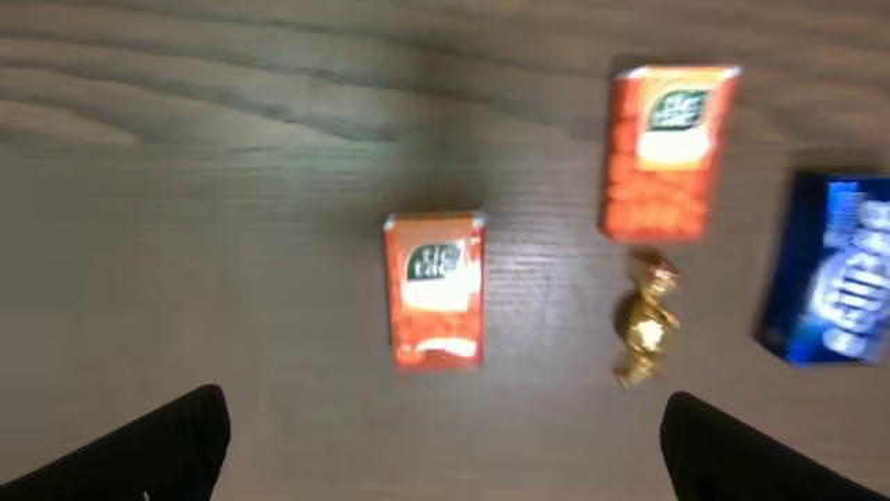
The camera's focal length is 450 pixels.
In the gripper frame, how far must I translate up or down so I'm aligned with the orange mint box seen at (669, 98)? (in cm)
up 5.2 cm
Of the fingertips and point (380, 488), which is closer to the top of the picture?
the fingertips
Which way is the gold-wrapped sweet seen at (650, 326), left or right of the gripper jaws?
right
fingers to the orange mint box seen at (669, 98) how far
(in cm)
14.2 cm
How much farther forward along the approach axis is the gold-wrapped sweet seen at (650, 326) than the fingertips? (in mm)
96 mm
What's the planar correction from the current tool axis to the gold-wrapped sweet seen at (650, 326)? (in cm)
right 8.7 cm, down 4.2 cm
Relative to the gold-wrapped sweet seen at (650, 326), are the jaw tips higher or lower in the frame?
lower
